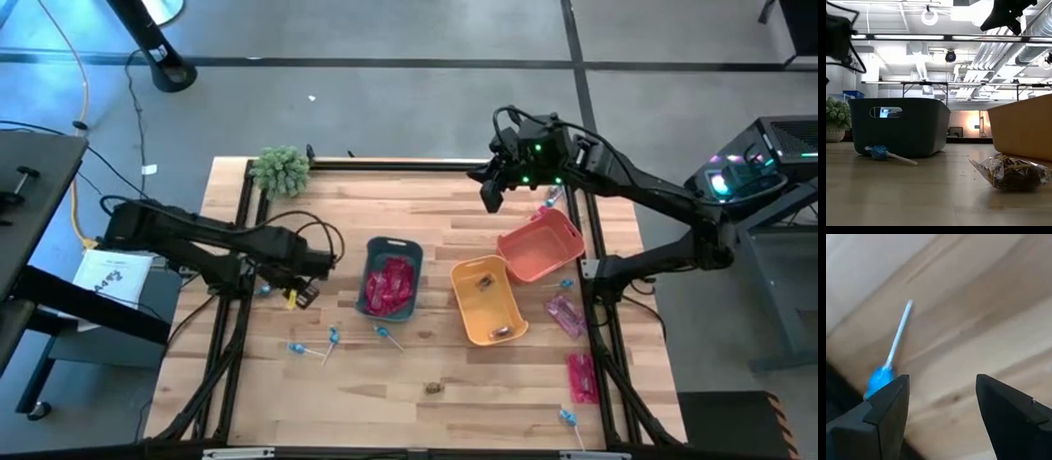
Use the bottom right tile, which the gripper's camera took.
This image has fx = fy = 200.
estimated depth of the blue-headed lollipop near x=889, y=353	15.9cm
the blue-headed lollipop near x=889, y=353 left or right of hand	left
